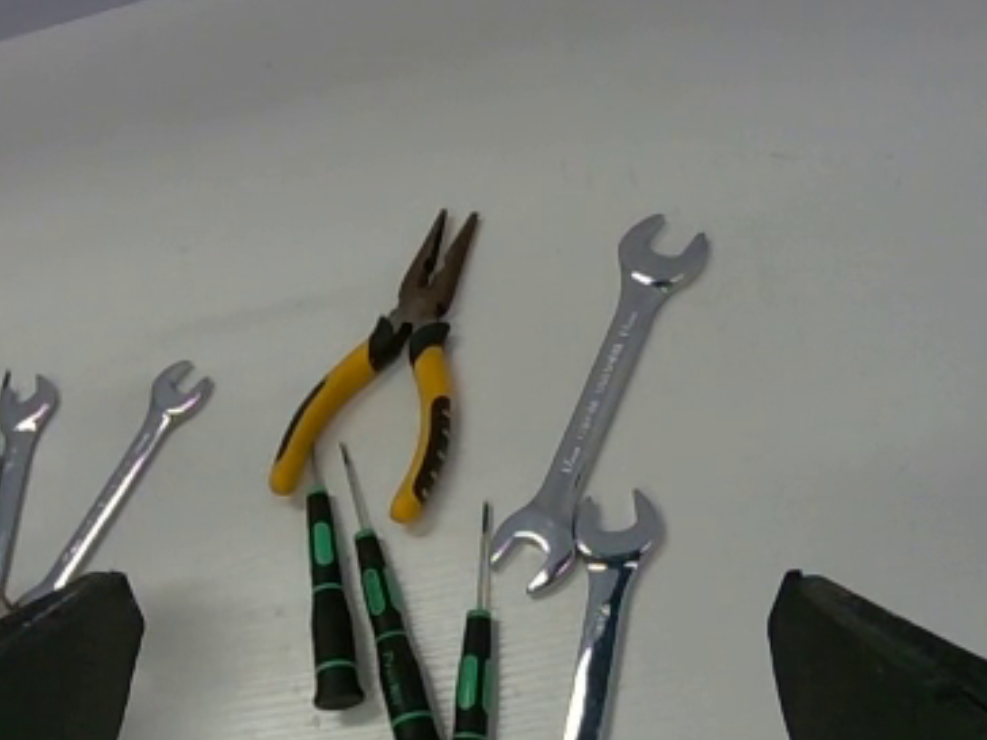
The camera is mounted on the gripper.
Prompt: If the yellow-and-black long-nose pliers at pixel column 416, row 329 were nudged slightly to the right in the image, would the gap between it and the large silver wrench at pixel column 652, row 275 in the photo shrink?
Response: yes

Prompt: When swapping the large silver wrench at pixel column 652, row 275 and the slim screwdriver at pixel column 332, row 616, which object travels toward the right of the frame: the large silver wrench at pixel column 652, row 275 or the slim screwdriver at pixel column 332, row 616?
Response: the slim screwdriver

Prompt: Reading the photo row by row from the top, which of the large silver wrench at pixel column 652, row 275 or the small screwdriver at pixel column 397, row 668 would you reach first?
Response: the large silver wrench

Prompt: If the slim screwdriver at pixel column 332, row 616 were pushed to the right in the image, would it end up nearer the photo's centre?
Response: yes

